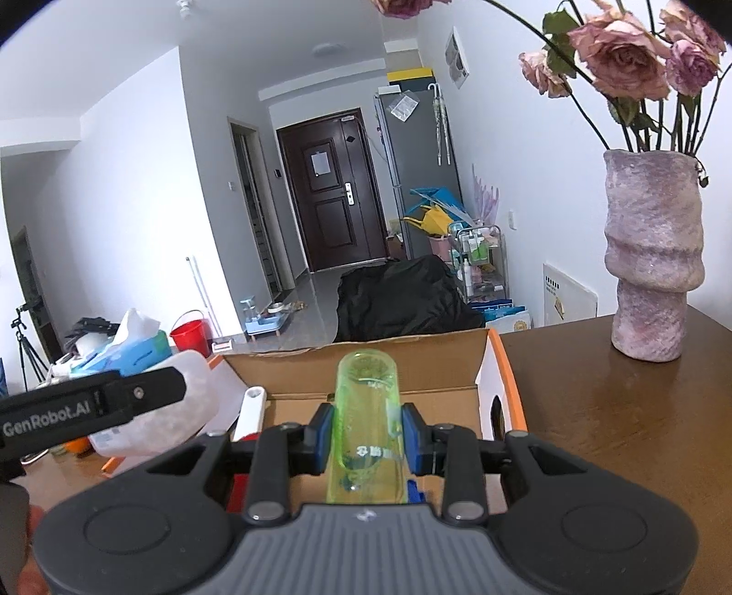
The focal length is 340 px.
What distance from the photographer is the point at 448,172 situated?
2.626 m

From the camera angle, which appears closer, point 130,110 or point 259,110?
point 130,110

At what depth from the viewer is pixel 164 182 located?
2.259 m

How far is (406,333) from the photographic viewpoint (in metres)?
1.443

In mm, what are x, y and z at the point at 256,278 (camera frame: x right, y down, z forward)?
(-1098, -517, 3223)

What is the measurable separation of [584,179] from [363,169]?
394.5cm

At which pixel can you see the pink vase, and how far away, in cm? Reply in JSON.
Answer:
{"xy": [652, 261], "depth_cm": 25.9}

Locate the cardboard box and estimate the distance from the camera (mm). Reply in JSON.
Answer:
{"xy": [442, 365], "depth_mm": 356}

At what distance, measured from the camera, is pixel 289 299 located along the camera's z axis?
3.712m

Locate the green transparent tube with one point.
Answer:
[366, 420]

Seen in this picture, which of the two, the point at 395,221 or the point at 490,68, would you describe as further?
the point at 395,221

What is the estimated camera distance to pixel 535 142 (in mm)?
1032

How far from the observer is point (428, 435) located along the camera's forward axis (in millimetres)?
99

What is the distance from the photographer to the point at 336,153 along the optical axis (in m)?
4.180

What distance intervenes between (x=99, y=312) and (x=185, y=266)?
4.397ft

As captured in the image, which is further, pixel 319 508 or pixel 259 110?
pixel 259 110

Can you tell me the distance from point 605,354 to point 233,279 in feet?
9.327

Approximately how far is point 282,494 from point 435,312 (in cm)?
140.4

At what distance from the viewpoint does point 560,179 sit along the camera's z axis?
944mm

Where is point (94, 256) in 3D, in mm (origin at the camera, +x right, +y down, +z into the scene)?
(-2709, -737, 2513)
